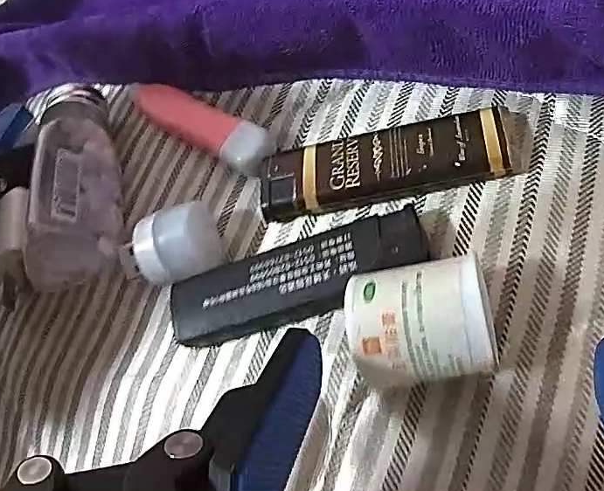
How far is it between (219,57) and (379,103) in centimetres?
6.3

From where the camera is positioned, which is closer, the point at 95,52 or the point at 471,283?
the point at 471,283

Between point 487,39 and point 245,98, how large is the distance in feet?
0.318

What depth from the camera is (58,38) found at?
0.733 ft

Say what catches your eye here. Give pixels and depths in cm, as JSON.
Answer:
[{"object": "black box", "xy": [295, 286], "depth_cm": 14.6}, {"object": "pink tube", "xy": [198, 126], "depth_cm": 18.8}, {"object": "small white cylinder", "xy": [177, 244], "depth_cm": 15.9}, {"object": "small white jar", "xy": [421, 318], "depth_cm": 11.3}]

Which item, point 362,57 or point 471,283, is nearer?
point 471,283

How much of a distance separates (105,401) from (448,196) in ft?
0.426

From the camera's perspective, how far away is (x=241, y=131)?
177 millimetres

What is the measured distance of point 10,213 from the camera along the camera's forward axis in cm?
19.3

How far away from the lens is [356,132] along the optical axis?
173 millimetres

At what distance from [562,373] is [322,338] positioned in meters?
0.065

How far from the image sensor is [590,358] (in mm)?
116

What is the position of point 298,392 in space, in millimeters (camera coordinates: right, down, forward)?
(-2, 28, 102)

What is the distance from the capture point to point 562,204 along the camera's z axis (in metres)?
0.135

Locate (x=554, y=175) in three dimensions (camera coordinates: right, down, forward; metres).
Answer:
(0.071, -0.020, 0.139)

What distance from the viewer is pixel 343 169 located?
15.7cm

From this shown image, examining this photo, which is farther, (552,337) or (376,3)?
(376,3)

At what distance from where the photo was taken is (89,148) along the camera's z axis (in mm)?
193
